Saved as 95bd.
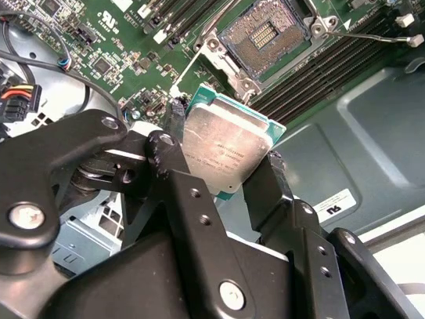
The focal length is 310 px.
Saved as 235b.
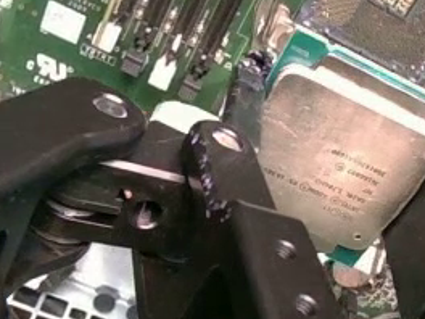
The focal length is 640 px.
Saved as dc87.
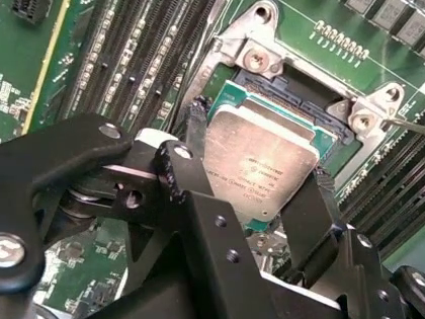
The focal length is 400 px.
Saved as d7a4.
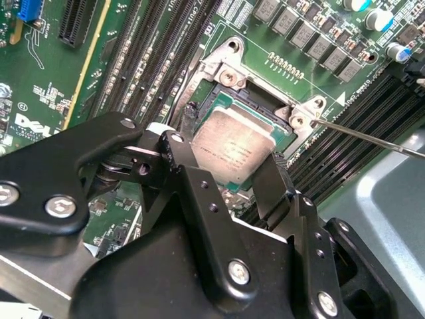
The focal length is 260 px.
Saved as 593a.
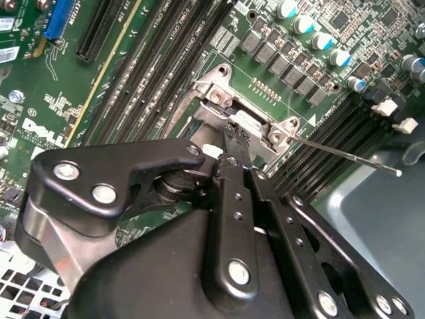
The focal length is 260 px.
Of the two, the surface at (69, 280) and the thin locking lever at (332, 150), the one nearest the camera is the surface at (69, 280).
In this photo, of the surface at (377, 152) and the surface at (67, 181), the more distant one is the surface at (377, 152).
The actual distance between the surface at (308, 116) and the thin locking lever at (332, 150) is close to 40 millimetres.
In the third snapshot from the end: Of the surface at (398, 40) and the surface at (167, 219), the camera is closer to the surface at (167, 219).
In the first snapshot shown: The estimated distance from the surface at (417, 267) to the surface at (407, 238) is 224 millimetres.
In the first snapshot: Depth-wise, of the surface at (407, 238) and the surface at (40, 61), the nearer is the surface at (407, 238).
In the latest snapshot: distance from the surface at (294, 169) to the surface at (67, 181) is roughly 152 millimetres
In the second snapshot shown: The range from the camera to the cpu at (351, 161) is 142 millimetres.
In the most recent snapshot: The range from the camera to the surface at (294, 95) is 160 millimetres.
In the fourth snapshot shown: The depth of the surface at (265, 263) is 78 millimetres.
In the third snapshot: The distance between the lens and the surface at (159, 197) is 107 millimetres.
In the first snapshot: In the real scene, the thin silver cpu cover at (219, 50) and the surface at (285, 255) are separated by 200 millimetres, point to point.
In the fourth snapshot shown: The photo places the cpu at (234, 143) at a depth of 150 millimetres.
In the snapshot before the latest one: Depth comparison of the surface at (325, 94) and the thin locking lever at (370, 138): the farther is the surface at (325, 94).
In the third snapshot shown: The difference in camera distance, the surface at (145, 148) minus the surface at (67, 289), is -96 millimetres.
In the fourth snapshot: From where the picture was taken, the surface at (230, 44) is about 128 millimetres away.
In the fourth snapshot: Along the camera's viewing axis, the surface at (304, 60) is 131 millimetres out.
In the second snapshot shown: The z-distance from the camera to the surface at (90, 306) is 315 millimetres.
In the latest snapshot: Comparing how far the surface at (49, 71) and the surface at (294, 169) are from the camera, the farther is the surface at (294, 169).
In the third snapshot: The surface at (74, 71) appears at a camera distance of 145 millimetres.
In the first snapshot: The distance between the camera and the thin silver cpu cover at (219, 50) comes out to 258 millimetres.
